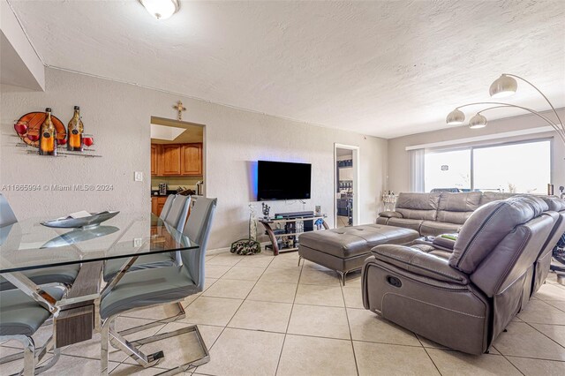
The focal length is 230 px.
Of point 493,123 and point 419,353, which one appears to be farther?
point 493,123

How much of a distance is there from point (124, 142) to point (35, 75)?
37.9 inches

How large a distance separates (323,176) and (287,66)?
286 centimetres

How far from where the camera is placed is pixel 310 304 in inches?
84.0

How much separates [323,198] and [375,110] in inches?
79.0

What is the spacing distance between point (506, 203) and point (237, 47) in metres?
2.42

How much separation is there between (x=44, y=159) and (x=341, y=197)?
6.83m

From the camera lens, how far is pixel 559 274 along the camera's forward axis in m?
2.69

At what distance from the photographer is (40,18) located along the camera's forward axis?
1.87m

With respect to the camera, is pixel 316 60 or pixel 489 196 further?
pixel 489 196

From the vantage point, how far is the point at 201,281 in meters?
1.40

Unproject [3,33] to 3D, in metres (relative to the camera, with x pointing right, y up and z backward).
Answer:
(-1.98, 1.09, -1.66)

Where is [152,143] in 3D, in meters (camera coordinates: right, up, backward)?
(-3.13, 1.07, -5.61)

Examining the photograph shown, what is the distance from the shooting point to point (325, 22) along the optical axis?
1930 mm

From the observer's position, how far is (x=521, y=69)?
2.67 meters

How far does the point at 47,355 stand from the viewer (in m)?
1.50

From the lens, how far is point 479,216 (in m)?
1.37

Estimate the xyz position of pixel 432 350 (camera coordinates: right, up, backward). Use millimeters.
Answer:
(967, -1052, -1510)

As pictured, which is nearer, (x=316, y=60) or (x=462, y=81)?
(x=316, y=60)

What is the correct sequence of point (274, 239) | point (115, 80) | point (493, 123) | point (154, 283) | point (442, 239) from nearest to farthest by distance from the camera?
point (154, 283), point (442, 239), point (115, 80), point (274, 239), point (493, 123)

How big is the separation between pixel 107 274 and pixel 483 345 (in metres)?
2.46

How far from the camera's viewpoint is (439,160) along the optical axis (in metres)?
5.73

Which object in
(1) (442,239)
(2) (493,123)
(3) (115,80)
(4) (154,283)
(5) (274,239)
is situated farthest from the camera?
(2) (493,123)
